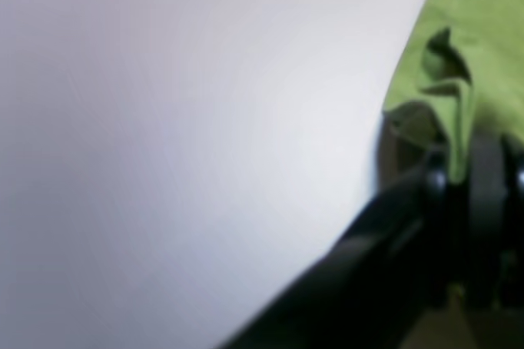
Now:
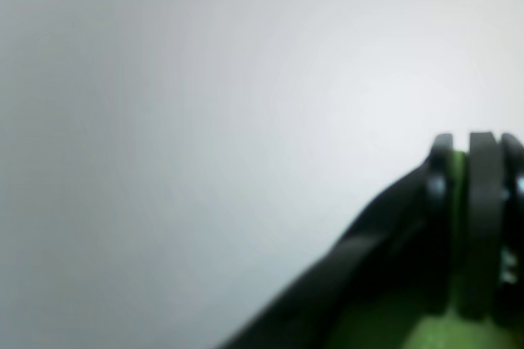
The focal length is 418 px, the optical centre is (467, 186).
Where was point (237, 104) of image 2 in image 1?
[245, 96]
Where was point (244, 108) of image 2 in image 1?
[249, 99]
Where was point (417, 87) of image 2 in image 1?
[361, 94]
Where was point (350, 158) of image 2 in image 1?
[316, 133]
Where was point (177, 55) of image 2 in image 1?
[207, 64]
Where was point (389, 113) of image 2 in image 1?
[342, 108]
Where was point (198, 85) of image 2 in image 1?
[220, 83]
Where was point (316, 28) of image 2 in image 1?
[299, 55]
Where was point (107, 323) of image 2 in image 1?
[153, 219]
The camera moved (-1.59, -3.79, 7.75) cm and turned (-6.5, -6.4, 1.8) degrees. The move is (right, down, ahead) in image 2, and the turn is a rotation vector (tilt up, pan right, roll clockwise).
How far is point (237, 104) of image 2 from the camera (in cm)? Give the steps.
Same point in image 1: (245, 96)
Lens distortion: small
With the camera's turn undone = (245, 96) rotated by (6.5, 6.4, -1.8) degrees = (293, 57)
Parallax in x = 293 - 237 = 56 px
Pixels from centre = 293 - 467 = -174 px
Depth = (focal length * move right - pixels from centre * move ahead) / parallax = (418 * (-1.59) - (-174) * 7.75) / 56 = (-664.62 - (-1348.5)) / 56 = 683.88 / 56 = 12.2 cm
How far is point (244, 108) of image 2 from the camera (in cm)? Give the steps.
Same point in image 1: (249, 99)
Lens distortion: small
With the camera's turn undone = (249, 99) rotated by (6.5, 6.4, -1.8) degrees = (297, 60)
Parallax in x = 297 - 244 = 53 px
Pixels from centre = 297 - 467 = -170 px
Depth = (focal length * move right - pixels from centre * move ahead) / parallax = (418 * (-1.59) - (-170) * 7.75) / 53 = (-664.62 - (-1317.5)) / 53 = 652.88 / 53 = 12.3 cm
